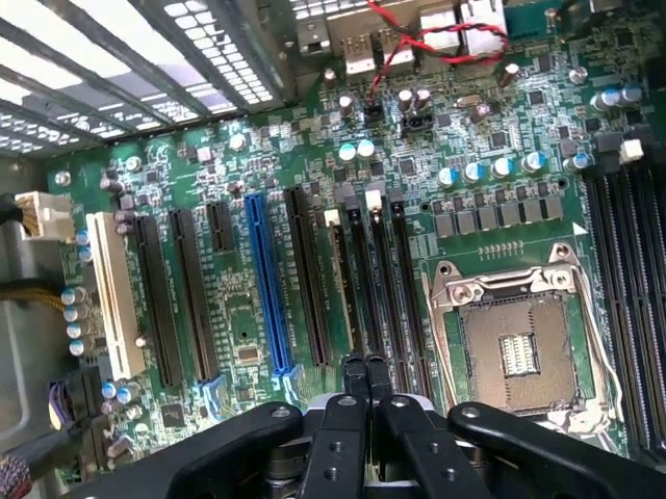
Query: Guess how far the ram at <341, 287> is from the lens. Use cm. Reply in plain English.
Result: The depth of the ram at <341, 287> is 20.5 centimeters.
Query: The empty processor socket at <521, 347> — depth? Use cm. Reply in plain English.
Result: In camera coordinates, the empty processor socket at <521, 347> has a depth of 19.8 centimeters.
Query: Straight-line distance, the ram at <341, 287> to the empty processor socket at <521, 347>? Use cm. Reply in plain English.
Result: In the real scene, the ram at <341, 287> and the empty processor socket at <521, 347> are separated by 9.3 centimeters, point to point.
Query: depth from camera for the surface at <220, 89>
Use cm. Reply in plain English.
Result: The surface at <220, 89> has a depth from the camera of 17.6 centimeters.
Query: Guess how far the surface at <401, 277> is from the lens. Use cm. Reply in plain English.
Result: Relative to the camera, the surface at <401, 277> sits at a depth of 20.1 centimeters.
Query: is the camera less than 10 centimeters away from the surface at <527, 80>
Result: nope
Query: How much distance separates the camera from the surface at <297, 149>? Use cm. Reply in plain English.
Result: From where the picture was taken, the surface at <297, 149> is about 21.0 centimeters away.
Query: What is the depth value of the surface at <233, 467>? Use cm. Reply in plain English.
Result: The estimated depth of the surface at <233, 467> from the camera is 8.8 centimeters.
